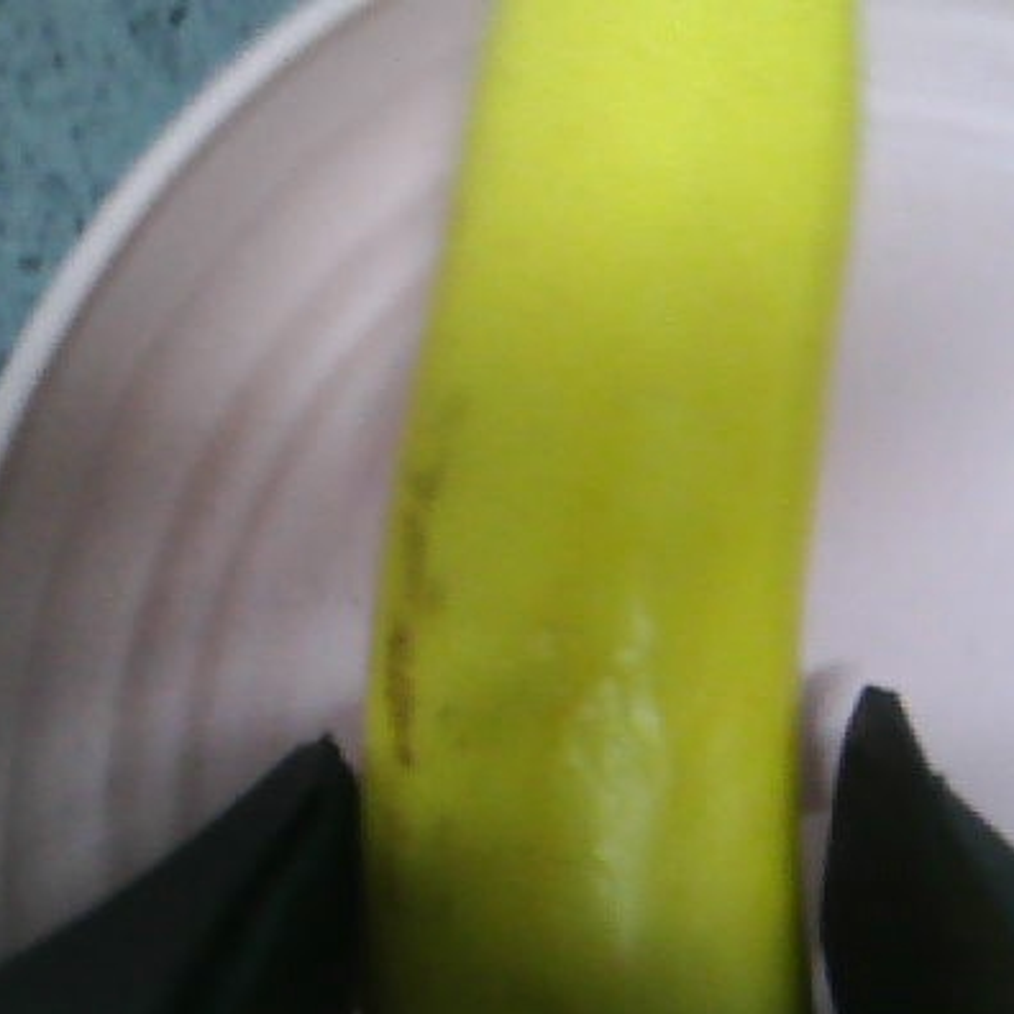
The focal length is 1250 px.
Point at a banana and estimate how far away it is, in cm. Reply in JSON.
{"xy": [587, 961], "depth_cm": 10.1}
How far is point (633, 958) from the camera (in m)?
0.102
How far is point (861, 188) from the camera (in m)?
0.154
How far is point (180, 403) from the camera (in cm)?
13.3
